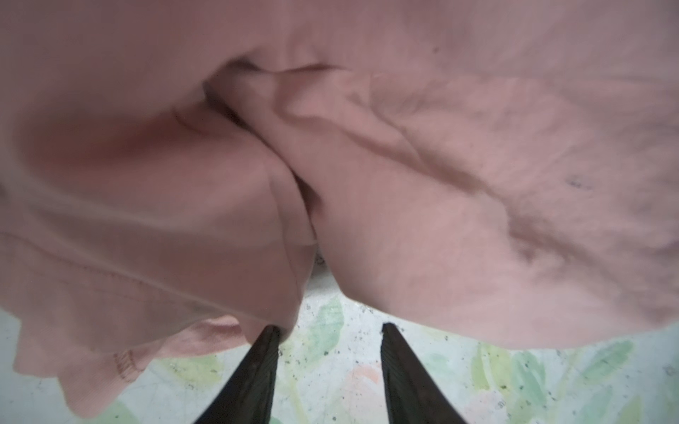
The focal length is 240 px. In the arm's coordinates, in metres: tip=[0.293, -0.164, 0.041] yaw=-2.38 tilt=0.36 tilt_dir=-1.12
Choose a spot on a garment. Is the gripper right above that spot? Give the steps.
Garment: at (453, 142)
Spot straight below the gripper: (322, 301)
Offset right in the picture ≈ 0.049 m
Offset up in the picture ≈ 0.073 m
Picture right, in the arm's axes = (cos(yaw), sin(yaw)) = (cos(-2.38), sin(-2.38)) = (-0.724, -0.690)
Picture up, in the arm's axes = (-sin(yaw), cos(yaw)) = (0.690, -0.724)
Move = offset right × picture right + offset up × picture up = 0.049 × (-0.724, -0.690) + 0.073 × (0.690, -0.724) = (0.015, -0.087) m
Target = tip + move = (0.293, -0.164) + (0.015, -0.087) = (0.308, -0.251) m
Distance to move = √(0.015² + (-0.087)²) = 0.088 m
Lined up (within 0.02 m)? 0.088 ≥ 0.02, so no
